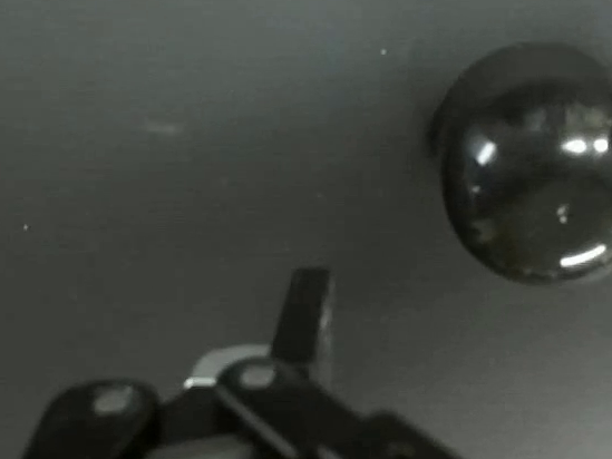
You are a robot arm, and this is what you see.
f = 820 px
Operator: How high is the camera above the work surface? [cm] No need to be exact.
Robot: 21
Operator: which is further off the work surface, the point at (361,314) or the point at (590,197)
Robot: point at (590,197)
